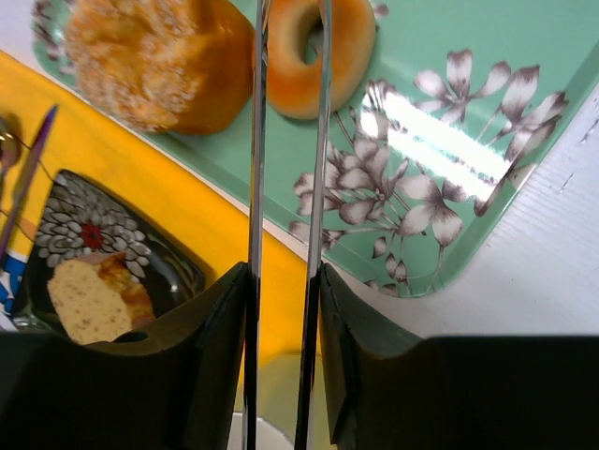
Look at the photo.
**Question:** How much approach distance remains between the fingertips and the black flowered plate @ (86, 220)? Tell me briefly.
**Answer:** Roughly 0.150 m.

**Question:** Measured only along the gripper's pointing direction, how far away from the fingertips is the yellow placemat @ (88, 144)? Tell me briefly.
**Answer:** 0.206 m in the pointing direction.

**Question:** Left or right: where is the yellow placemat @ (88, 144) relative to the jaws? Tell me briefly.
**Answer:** From what I can see, left.

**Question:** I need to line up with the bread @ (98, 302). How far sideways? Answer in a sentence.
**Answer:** I'd say 0.179 m left.

